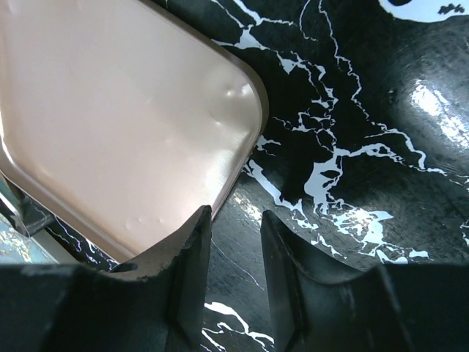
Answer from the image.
The rose-gold tin lid sits 8 centimetres from the gripper's fingertips.
